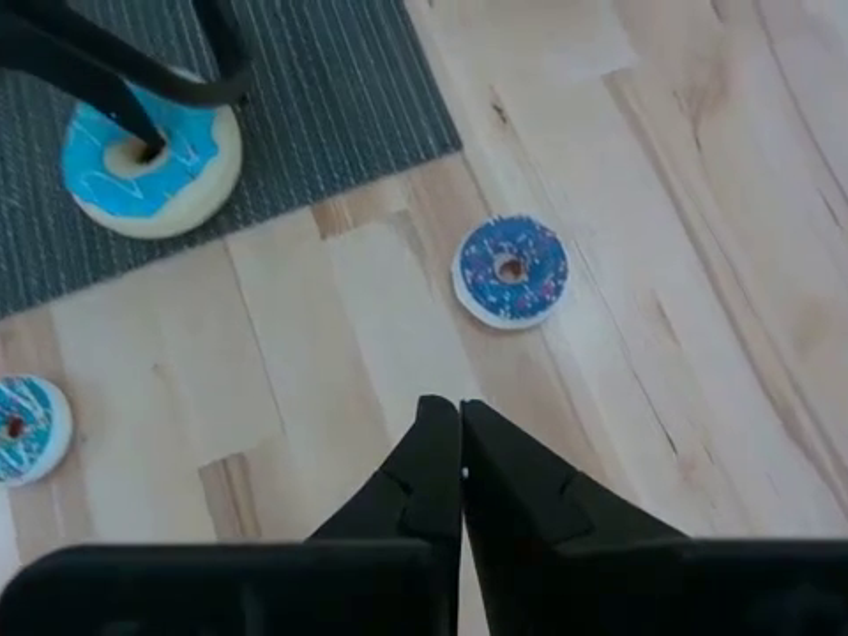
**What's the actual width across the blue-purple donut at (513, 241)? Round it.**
I'd estimate 5 cm.

